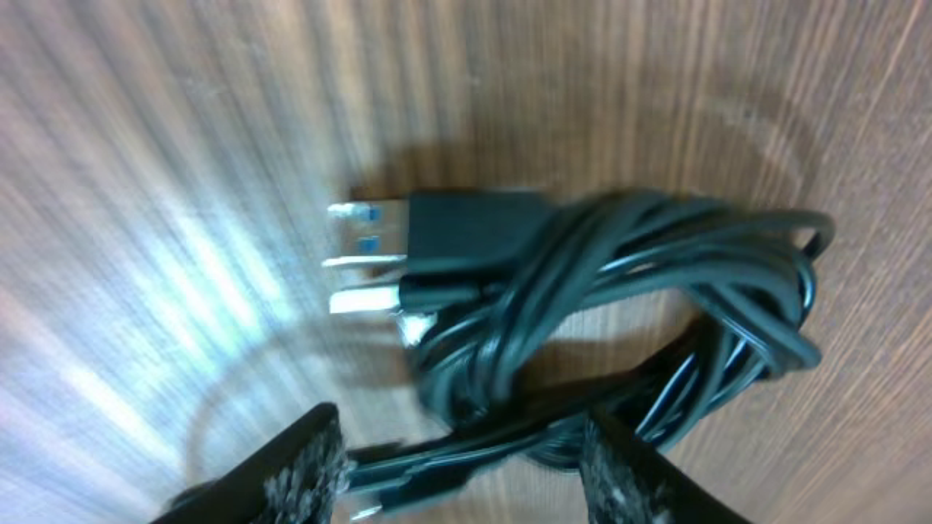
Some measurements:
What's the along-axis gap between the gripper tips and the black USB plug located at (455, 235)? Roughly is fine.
~1 centimeter
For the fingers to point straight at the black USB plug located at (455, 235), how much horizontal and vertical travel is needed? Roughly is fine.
0 centimeters to the left / 4 centimeters up
